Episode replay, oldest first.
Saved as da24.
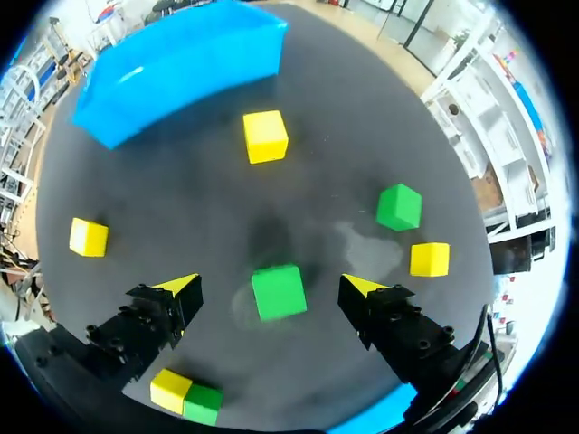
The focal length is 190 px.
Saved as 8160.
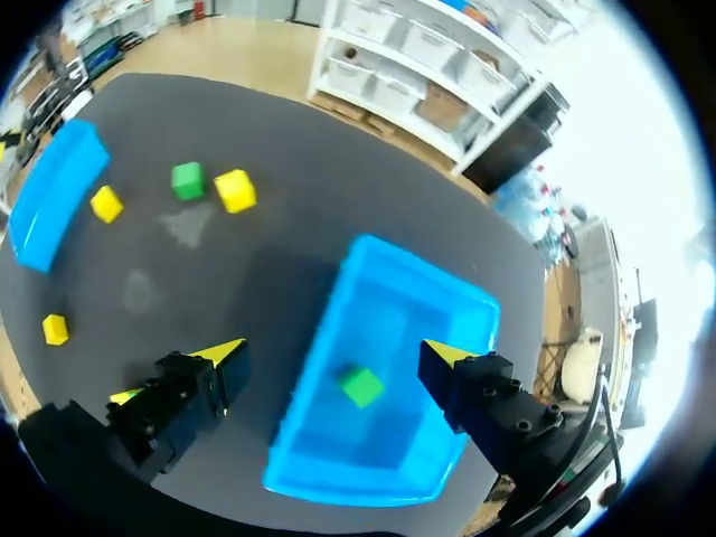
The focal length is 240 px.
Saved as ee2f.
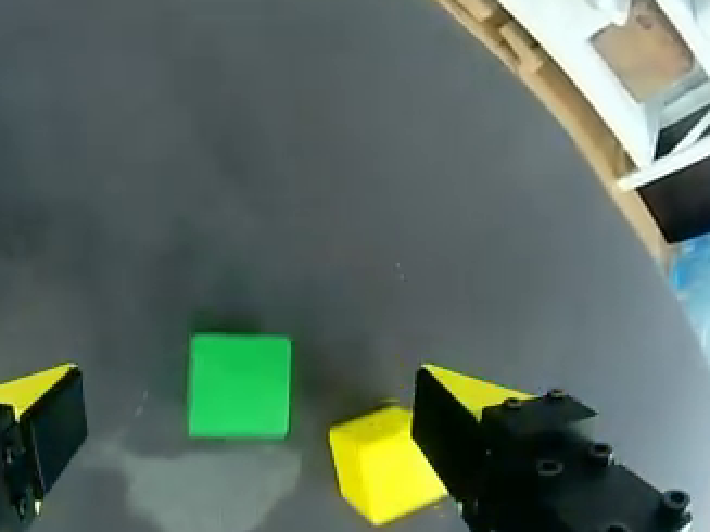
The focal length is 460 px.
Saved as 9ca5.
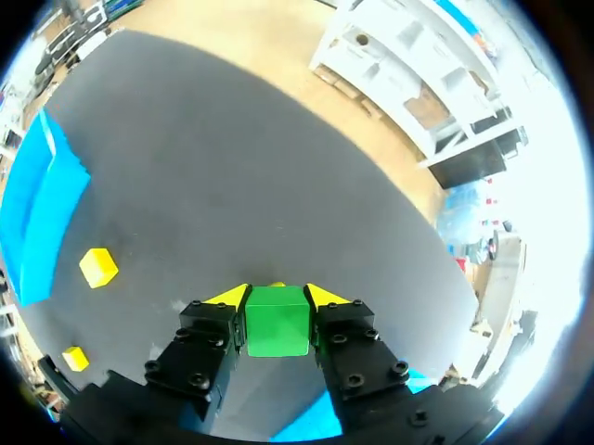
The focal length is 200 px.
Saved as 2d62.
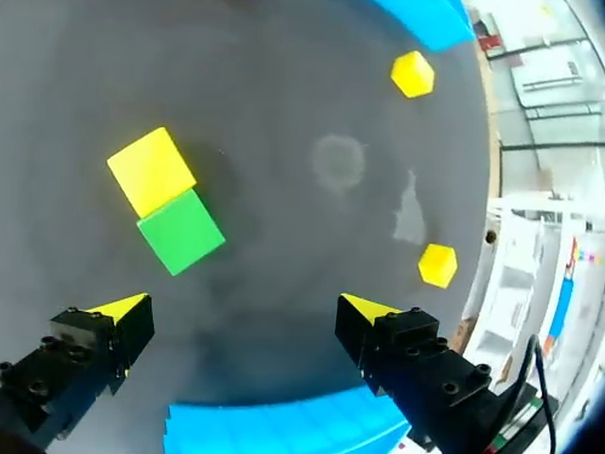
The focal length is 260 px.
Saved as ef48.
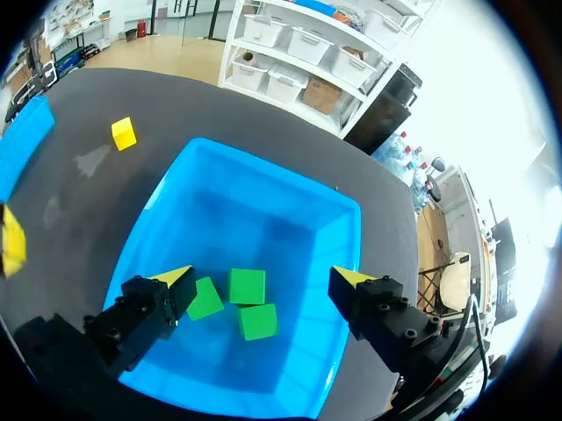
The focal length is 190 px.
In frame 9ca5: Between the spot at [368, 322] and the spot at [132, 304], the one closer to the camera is the spot at [368, 322].
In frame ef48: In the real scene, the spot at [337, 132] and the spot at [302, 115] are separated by 31.7 cm, point to point.
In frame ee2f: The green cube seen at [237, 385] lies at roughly 12.5 cm from the camera.
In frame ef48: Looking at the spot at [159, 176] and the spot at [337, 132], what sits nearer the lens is the spot at [159, 176].
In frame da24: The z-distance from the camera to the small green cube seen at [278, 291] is 10.2 cm.
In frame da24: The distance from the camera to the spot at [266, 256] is 13.9 cm.
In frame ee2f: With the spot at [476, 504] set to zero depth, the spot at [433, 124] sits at 11.8 cm.
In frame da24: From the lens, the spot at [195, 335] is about 11.9 cm away.
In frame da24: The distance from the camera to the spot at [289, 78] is 18.3 cm.
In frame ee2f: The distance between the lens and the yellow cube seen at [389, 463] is 13.6 cm.
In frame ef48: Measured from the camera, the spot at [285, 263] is 19.3 cm away.
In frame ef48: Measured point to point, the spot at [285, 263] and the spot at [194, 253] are 9.6 cm apart.
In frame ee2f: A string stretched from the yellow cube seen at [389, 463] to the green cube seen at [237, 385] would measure 5.4 cm.
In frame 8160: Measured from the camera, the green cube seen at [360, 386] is 18.9 cm away.
